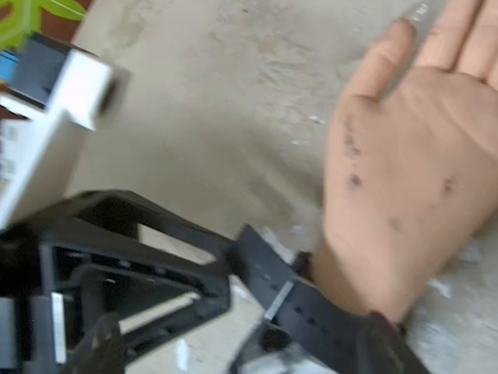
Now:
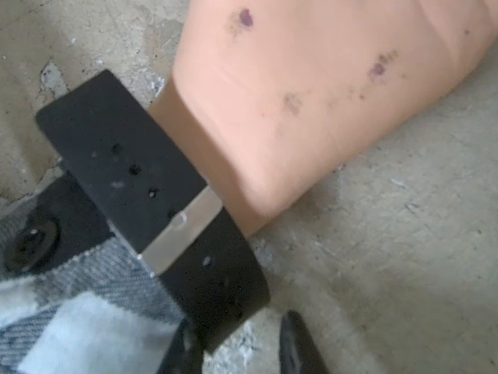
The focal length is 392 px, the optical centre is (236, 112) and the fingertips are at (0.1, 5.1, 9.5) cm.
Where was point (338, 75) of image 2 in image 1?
[420, 200]
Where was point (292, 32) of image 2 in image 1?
[385, 181]
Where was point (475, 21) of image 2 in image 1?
out of view
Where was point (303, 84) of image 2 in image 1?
[399, 211]
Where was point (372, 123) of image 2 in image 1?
[456, 223]
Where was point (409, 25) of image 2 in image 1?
[463, 152]
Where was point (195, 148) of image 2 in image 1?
[345, 266]
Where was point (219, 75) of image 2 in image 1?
[349, 217]
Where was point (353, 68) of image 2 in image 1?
[430, 193]
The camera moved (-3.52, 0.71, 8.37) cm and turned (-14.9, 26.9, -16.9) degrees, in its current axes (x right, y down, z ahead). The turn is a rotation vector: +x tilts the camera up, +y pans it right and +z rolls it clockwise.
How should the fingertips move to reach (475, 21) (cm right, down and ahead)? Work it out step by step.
In image 1: out of view, so can't triangulate
Depth by eye ≈ 11.7 cm
Right of the camera ≈ 7.1 cm
Down from the camera ≈ -2.5 cm
From the fingertips = (right, down, depth) - fingertips = (7.1, -2.5, 11.7) - (0.1, 5.1, 9.5) = (7.0, -7.6, 2.2) cm
Would closing now pinch that exact spot? no
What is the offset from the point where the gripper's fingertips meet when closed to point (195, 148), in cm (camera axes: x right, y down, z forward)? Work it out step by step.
In image 1: (345, 266)
Lens distortion: small, but non-square pixels can throw off triangulation
Depth by eye ≈ 10.4 cm
Right of the camera = (x - centre x) · depth / focal length = (195 - 236) · 10.4 / 392 = -1.1 cm
Down from the camera = (y - centre y) · depth / focal length = (148 - 112) · 10.4 / 392 = 1.0 cm
From the fingertips = (right, down, depth) - fingertips = (-1.1, 1.0, 10.4) - (0.1, 5.1, 9.5) = (-1.2, -4.1, 0.9) cm
Would closing now pinch that exact spot? no
